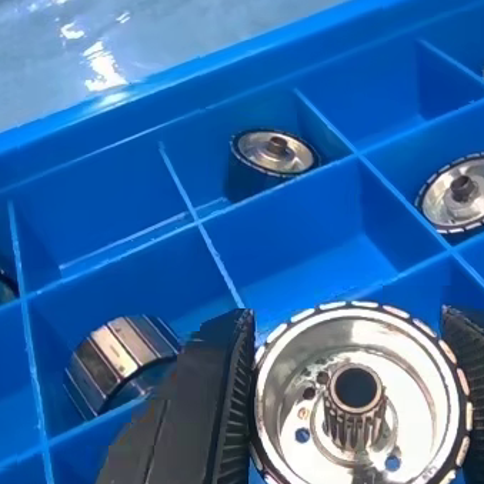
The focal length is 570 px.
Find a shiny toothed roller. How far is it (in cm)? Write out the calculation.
Pixel: (363, 409)
Edge pixels: (252, 427), (472, 407)
Apparent size = √((472 - 252)² + (427 - 407)²) = 221 px
Actual size ≈ 3.5 cm
Distance = focal length × actual size / apparent size = 570 × 3.5 / 221 = 9.0 cm
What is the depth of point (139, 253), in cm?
17.2
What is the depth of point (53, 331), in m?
0.17
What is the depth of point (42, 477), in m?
0.14
